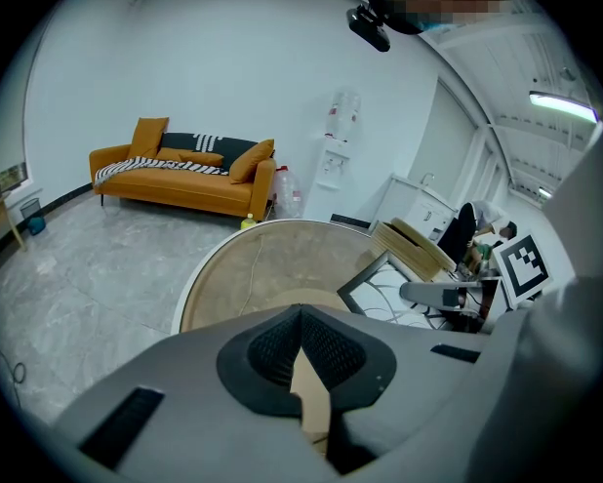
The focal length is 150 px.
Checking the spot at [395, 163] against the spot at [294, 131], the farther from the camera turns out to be the spot at [395, 163].
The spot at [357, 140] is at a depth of 1.35 m.
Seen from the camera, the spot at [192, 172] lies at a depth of 0.86 m.
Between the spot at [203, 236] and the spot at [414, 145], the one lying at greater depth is the spot at [414, 145].
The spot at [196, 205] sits 0.86 m from the camera.
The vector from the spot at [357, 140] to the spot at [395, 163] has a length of 0.61 m.
